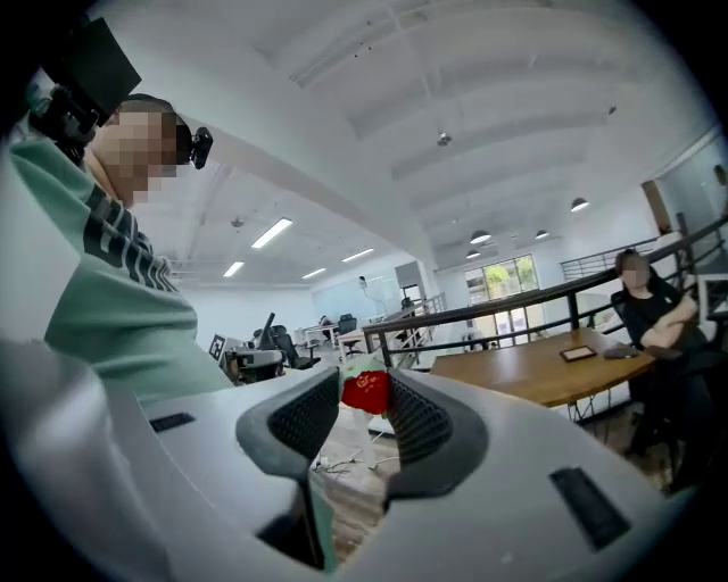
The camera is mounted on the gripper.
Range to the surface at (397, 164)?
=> 2.91 m.
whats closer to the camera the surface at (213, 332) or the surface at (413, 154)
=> The surface at (413, 154).
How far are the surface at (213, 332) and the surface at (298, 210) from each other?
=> 4.77 m.
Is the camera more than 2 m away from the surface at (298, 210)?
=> Yes.
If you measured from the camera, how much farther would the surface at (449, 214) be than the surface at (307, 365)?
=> 2.80 m.
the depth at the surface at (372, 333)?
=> 1.43 m.
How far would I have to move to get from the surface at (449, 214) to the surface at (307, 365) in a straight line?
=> 6.10 m.
